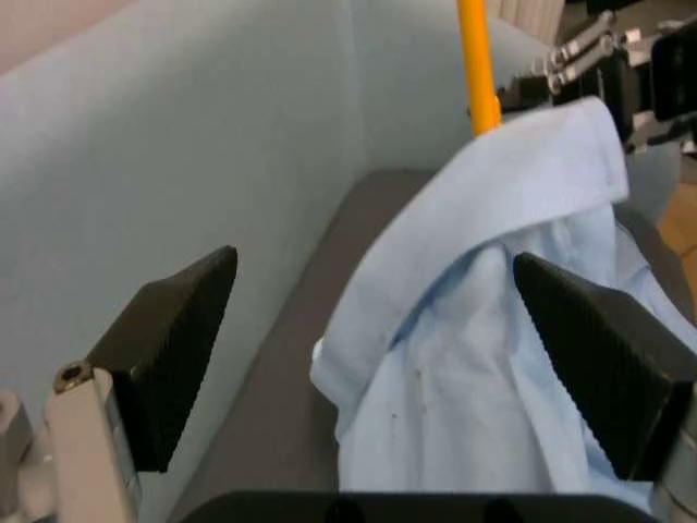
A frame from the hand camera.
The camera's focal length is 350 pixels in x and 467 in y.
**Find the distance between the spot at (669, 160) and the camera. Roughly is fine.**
Depth: 22 inches.

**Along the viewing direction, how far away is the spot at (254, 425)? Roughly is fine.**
Its depth is about 20 inches.

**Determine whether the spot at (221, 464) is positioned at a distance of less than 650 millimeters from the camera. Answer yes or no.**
Yes

